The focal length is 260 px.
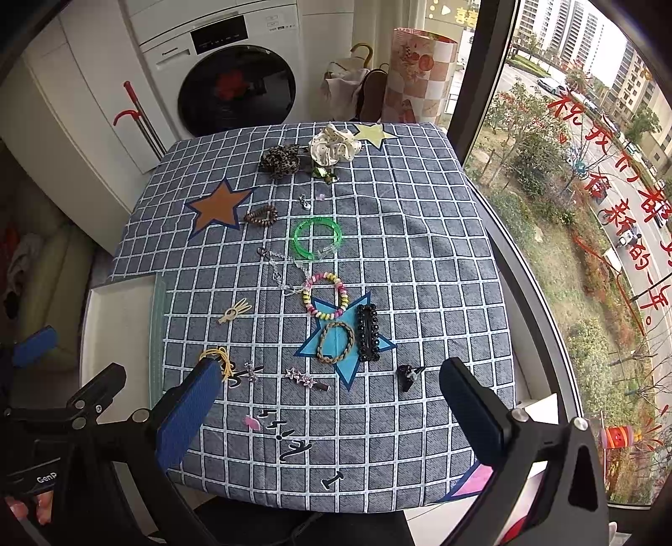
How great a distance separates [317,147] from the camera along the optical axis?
43.4 centimetres

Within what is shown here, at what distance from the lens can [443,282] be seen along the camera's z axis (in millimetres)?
385

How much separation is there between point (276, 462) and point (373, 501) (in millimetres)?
147

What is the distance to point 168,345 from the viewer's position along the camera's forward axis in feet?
1.18

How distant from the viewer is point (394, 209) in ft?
1.43

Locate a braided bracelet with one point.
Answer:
(334, 342)

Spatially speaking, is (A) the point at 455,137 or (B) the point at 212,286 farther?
(A) the point at 455,137

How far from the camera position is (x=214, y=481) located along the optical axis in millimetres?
272

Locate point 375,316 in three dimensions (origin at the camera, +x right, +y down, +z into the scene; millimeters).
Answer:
(65, 43, 362)

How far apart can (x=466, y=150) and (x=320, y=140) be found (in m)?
0.69

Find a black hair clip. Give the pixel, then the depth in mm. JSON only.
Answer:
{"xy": [368, 333], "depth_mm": 354}

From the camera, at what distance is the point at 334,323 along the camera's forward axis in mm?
361

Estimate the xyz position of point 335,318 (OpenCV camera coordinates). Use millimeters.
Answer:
(9, 46, 368)

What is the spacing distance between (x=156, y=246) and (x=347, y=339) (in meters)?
0.42

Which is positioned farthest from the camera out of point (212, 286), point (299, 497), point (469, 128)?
point (469, 128)

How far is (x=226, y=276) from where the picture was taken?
15.84 inches

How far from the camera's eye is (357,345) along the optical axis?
0.35 m

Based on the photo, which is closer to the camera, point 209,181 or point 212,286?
point 212,286

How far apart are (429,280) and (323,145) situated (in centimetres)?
30.8
